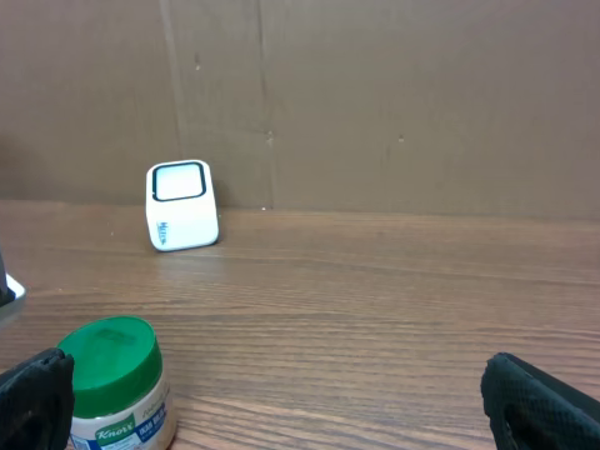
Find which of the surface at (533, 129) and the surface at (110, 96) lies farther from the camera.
I think the surface at (110, 96).
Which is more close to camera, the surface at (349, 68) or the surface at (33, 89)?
The surface at (349, 68) is the nearer one.
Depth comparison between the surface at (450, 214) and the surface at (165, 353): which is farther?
The surface at (450, 214).
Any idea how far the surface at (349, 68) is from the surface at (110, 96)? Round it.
They're about 0.38 metres apart.
